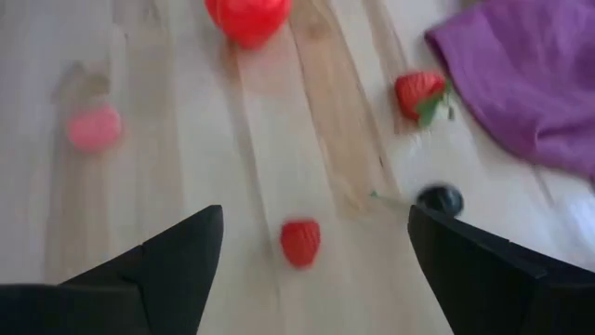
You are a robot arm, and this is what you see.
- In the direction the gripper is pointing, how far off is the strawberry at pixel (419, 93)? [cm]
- 10.7 cm.
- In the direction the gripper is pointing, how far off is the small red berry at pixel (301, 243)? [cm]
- 4.4 cm.
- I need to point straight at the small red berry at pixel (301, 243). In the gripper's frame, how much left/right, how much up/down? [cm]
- 0.8 cm left / 4.2 cm down.
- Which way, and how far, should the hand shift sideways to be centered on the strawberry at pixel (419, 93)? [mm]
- 70 mm right.
